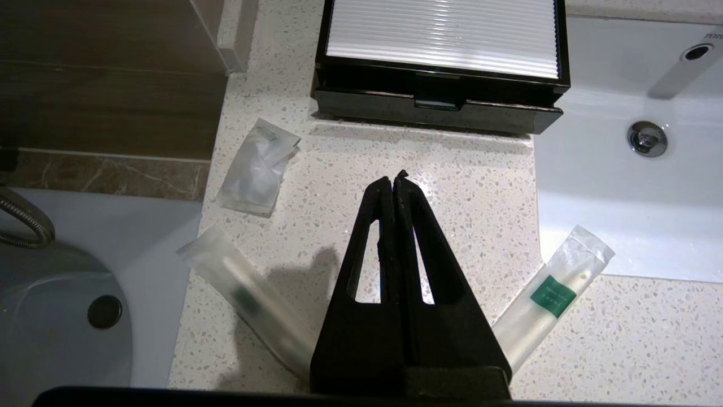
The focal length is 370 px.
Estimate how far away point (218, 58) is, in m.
0.35
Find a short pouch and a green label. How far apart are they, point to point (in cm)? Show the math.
Short pouch: pixel (257, 167), depth ≈ 32.1 cm
Green label: pixel (551, 299), depth ≈ 31.0 cm
Difference across the image ≈ 27.6 cm
Depth difference = 32.1 − 31.0 = 1.1 cm
Total distance = √(difference across the image² + depth difference²) = √(27.6² + 1.1²) = 27.6 cm
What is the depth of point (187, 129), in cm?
50.3
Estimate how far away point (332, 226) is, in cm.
33.5
